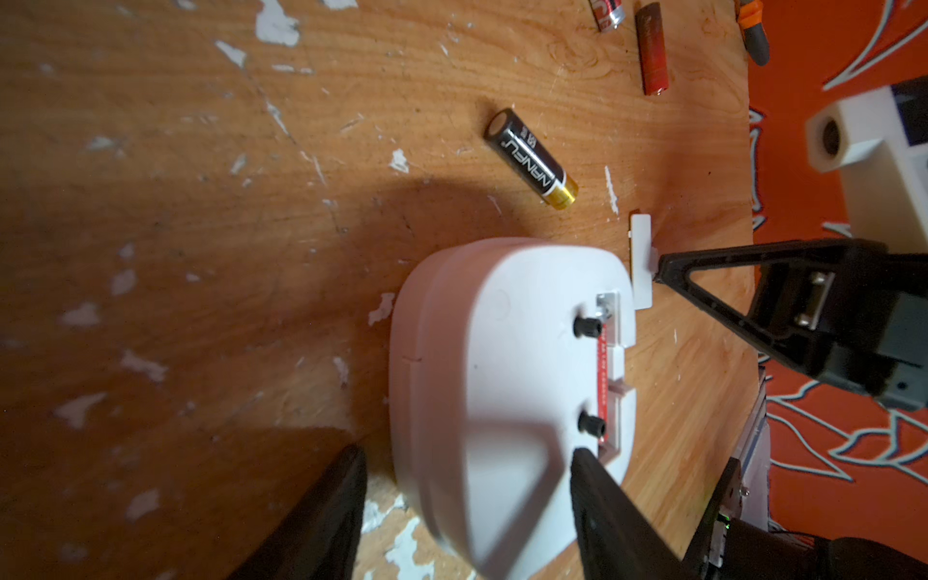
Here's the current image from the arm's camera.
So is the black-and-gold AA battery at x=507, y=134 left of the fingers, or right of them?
Pretty sure it's right.
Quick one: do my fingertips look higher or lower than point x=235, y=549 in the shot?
The fingertips are higher in the shot.
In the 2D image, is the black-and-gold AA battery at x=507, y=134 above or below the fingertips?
The black-and-gold AA battery at x=507, y=134 appears above the fingertips in the 2D image.
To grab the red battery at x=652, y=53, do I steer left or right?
Right, I think.
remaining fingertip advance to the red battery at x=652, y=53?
Something like 0.184 m.
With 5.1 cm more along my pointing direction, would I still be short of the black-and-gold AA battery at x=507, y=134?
Yes.
